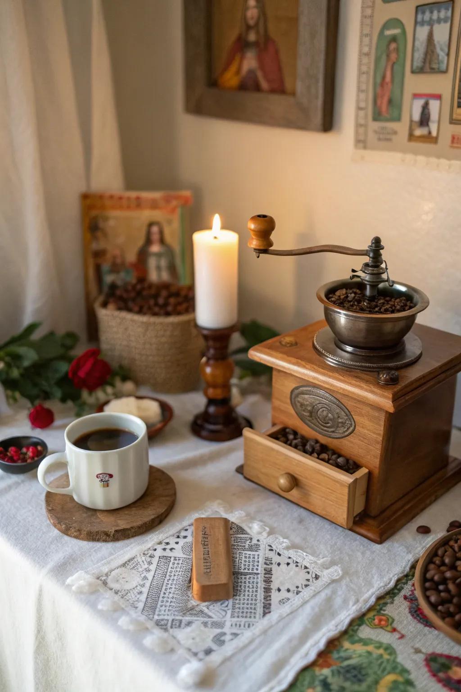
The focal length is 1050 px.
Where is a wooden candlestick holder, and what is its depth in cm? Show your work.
Location: (218, 389)
Endpoints: (215, 330), (219, 441)
Size in the image = √((219 − 215)² + (441 − 330)²) = 111 px
Actual size ≈ 13.9 cm
Distance from the camera = focal length × actual size ÷ size in the image = 1050 × 13.9 ÷ 111 = 131.5 cm
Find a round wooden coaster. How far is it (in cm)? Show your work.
Location: (111, 517)
Endpoints: (49, 519), (174, 502)
Size in the image = √((174 − 49)² + (519 − 502)²) = 126 px
Actual size ≈ 13.5 cm
Distance from the camera = focal length × actual size ÷ size in the image = 1050 × 13.5 ÷ 126 = 112.5 cm
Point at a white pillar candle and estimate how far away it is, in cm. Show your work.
Location: (215, 276)
Endpoints: (215, 214), (215, 329)
Size in the image = 329 − 214 = 115 px
Actual size ≈ 13.9 cm
Distance from the camera = focal length × actual size ÷ size in the image = 1050 × 13.9 ÷ 115 = 126.9 cm
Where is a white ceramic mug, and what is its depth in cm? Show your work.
Location: (103, 466)
Endpoints: (45, 488), (147, 445)
Size in the image = √((147 − 45)² + (488 − 445)²) = 111 px
Actual size ≈ 11.9 cm
Distance from the camera = focal length × actual size ÷ size in the image = 1050 × 11.9 ÷ 111 = 112.6 cm
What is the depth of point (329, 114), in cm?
134.9
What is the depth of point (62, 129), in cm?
146.0
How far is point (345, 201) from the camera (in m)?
1.385
